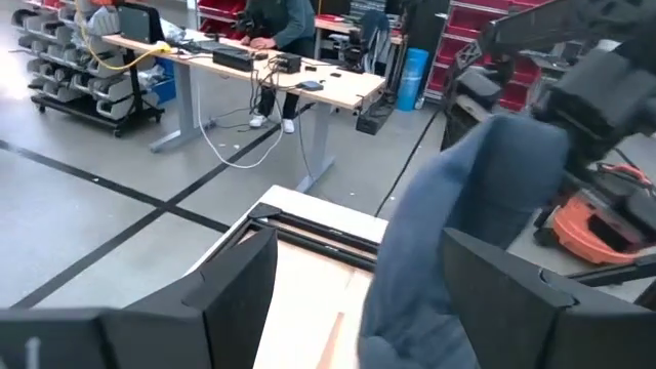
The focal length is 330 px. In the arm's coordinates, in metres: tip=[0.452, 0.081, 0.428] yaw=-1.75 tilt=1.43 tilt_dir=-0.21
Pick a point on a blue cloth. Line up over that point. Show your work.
Blue cloth: at (477, 193)
Going straight down, the gripper lands: below the picture
Gap right in the picture ≈ 0.059 m
Gap up in the picture ≈ 0.049 m
Picture right, in the arm's axes = (cos(yaw), sin(yaw)) = (cos(-1.75), sin(-1.75)) = (-0.178, -0.984)
Picture up, in the arm's axes = (-sin(yaw), cos(yaw)) = (0.984, -0.178)
Move = gap right × picture right + gap up × picture up = 0.059 × (-0.178, -0.984) + 0.049 × (0.984, -0.178) = (0.038, -0.067) m
Target = tip + move = (0.452, 0.081) + (0.038, -0.067) = (0.490, 0.014) m
Length of the move = √(0.038² + (-0.067)²) = 0.077 m
Lined up already (within 0.02 m)? 0.077 ≥ 0.02, so no
